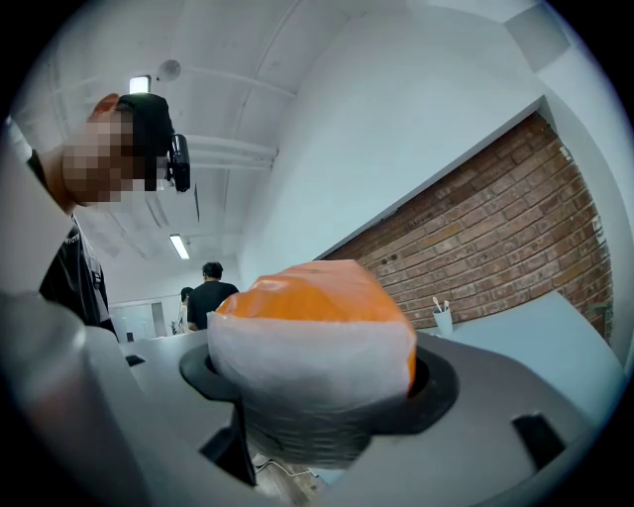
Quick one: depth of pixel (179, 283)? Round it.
11 ft
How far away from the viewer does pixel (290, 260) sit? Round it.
5 ft
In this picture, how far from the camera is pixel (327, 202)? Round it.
3 ft
